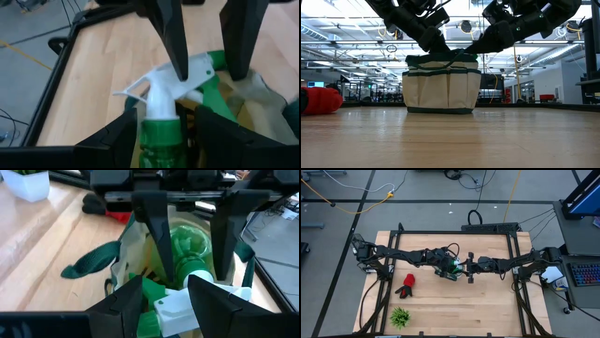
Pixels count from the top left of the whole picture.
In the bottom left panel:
Relative to where the gripper currently aims, the loose dark green handle located at column 91, row 261 lies 7 centimeters to the left and 0 centimeters up.
